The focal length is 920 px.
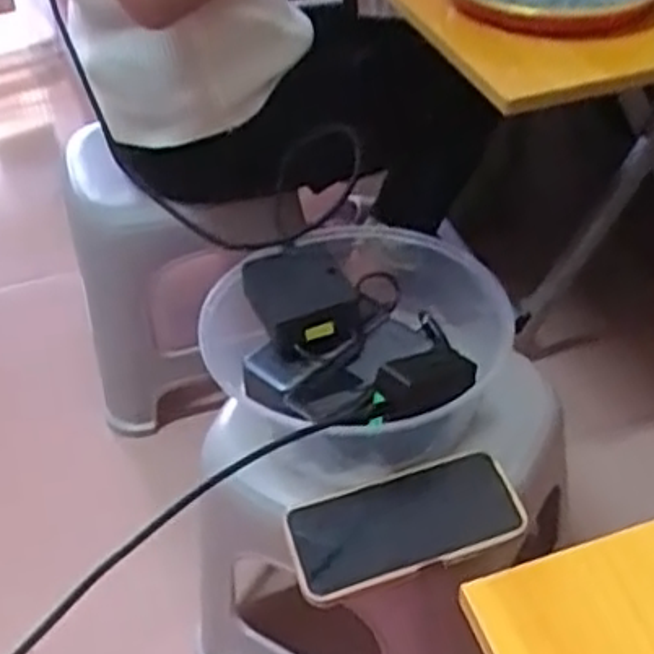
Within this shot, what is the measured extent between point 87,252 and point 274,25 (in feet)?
1.270

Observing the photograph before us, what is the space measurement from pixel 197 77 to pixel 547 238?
0.663m

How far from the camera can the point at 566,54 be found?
0.886 metres

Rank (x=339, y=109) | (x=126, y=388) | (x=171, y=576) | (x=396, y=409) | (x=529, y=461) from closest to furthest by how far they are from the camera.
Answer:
(x=396, y=409)
(x=529, y=461)
(x=171, y=576)
(x=339, y=109)
(x=126, y=388)

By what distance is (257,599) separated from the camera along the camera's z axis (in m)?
0.992

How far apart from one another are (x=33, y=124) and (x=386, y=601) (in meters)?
1.758

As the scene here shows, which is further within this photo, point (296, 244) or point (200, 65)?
point (200, 65)

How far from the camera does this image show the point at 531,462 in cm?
72.9

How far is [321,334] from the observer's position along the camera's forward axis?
2.394 ft

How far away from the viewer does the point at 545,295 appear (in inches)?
46.75

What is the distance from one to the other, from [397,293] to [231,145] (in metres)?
0.259

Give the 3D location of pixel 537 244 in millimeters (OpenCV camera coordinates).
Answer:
(320, -125, 1378)

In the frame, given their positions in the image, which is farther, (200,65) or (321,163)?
(321,163)

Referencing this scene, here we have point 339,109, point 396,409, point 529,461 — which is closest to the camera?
point 396,409

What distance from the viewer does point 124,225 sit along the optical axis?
1.052m

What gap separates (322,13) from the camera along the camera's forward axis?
149.0 cm

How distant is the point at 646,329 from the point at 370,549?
752 mm

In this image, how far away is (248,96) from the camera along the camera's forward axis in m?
0.927

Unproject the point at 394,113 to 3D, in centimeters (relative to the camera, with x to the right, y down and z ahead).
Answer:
(7.6, -24.2, 103.0)

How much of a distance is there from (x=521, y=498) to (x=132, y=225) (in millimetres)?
550

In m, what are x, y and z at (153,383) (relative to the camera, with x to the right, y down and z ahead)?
(-0.217, 0.070, 1.160)

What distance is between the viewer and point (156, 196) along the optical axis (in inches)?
38.27

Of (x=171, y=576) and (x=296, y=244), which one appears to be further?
(x=171, y=576)
